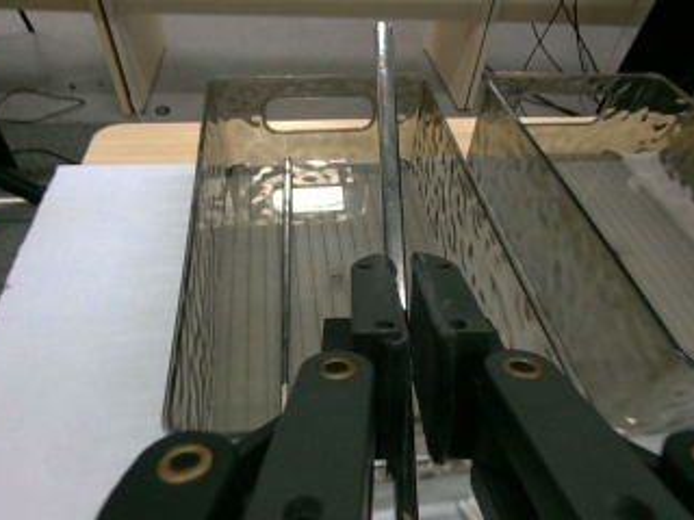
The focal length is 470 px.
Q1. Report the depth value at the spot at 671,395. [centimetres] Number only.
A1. 20.6

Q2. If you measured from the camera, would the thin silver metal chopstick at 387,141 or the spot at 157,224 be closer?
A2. thin silver metal chopstick at 387,141

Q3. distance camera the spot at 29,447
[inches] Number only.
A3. 8.9

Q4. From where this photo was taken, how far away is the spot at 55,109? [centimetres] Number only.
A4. 164.9

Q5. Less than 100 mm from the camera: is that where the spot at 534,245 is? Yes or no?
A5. No.

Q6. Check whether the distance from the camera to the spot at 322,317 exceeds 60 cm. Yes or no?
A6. No.

